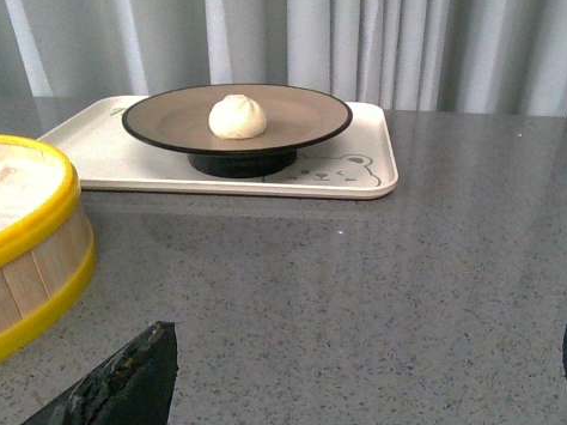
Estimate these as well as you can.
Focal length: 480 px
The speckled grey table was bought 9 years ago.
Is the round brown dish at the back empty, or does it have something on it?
It isn't empty; it has a single pale, rounded item sitting on it.
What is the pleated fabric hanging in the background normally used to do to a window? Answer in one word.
Cover
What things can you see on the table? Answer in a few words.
Bun, brown plate, cream tray, yellow-rimmed container
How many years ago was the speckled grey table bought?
The speckled grey table was bought 9 years ago.
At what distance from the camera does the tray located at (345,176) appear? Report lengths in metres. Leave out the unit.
0.465
